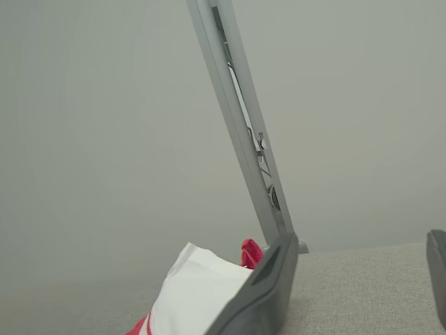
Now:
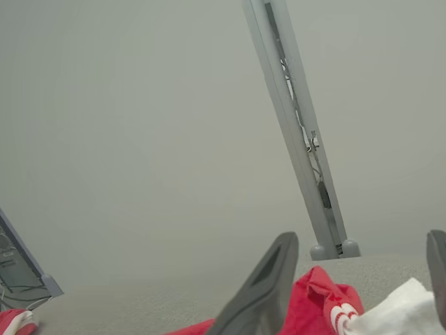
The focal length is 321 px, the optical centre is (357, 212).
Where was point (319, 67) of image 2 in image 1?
[266, 72]
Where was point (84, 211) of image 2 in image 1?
[14, 212]
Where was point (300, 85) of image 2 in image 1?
[247, 88]
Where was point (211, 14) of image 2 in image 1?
[156, 14]
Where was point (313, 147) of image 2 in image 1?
[262, 150]
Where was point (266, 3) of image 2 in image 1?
[213, 7]
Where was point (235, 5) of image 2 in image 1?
[182, 7]
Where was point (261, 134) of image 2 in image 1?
[207, 135]
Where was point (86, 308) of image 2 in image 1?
[15, 310]
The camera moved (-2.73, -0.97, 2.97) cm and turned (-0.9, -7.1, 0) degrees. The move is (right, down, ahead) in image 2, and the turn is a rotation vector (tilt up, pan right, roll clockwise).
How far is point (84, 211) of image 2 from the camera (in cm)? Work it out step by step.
Same point in image 1: (14, 212)
Lens distortion: too large to triangulate
Depth by eye ≈ 84.7 cm
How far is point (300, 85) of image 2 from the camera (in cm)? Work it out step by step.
Same point in image 1: (247, 88)
Lens distortion: small
Without the rotation = (247, 88) rotated by (0.9, 7.1, 0) degrees = (289, 86)
Shift in x = 289 − 300 = -11 px
Pixels from centre = 289 − 357 = -68 px
Depth = (focal length × move right − pixels from centre × move ahead) / shift = (321 × (-2.73) − (-68) × 2.97) / (-11) = (-876.33 − (-201.96)) / (-11) = -674.37 / (-11) = 61.3 cm
